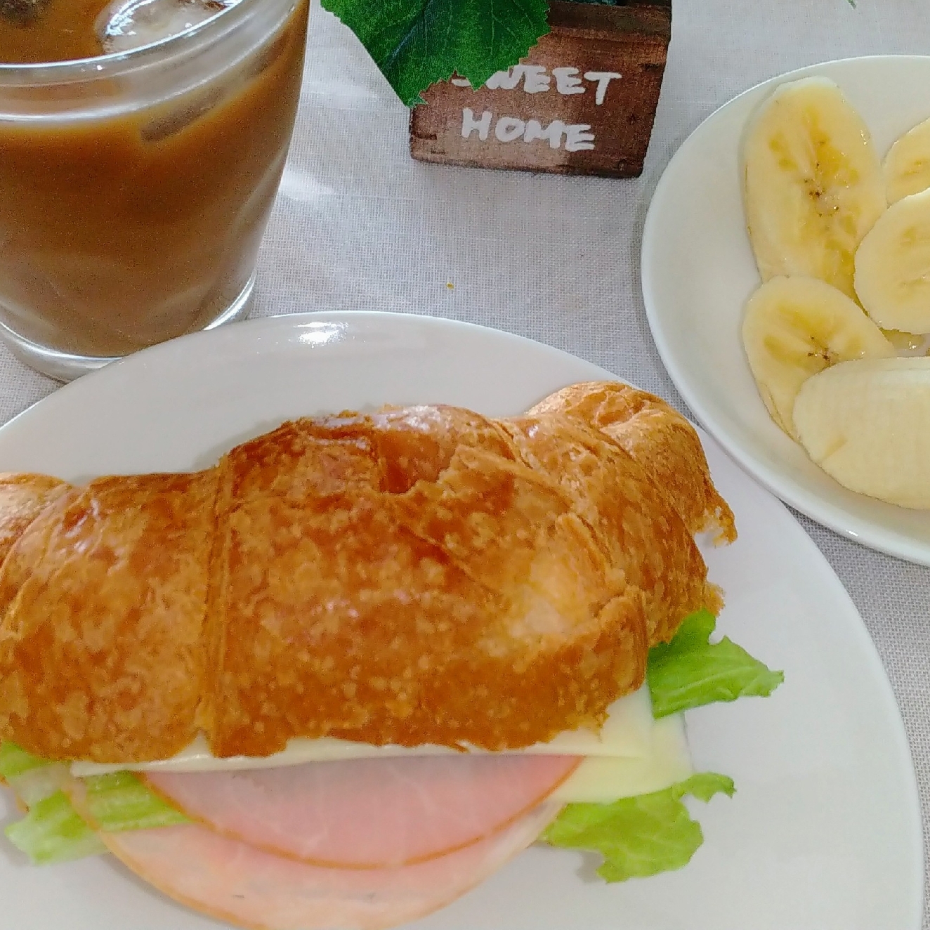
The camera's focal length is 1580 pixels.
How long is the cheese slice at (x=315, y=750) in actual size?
0.105 m.
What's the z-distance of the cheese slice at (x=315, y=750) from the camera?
0.269 m.
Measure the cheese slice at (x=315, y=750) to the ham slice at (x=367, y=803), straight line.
0.014 m.
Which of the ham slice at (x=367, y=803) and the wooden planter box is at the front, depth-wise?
The ham slice.
